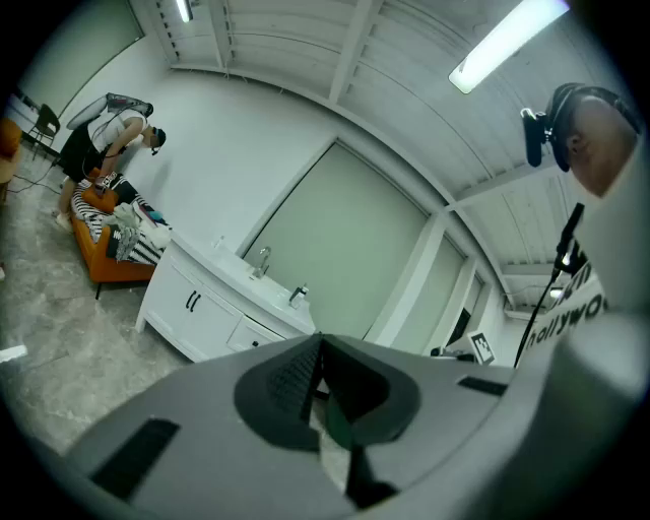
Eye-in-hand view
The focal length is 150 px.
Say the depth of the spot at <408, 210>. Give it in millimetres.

I'd say 1830mm.

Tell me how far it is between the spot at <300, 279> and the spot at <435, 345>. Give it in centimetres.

Roughly 208.2cm in a straight line.

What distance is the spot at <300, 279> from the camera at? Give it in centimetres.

Approximately 149.9cm.

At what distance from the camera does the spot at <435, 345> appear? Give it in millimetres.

About 1710mm from the camera.

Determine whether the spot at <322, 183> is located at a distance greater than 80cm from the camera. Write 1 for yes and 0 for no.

1

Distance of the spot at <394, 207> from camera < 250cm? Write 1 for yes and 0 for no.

1

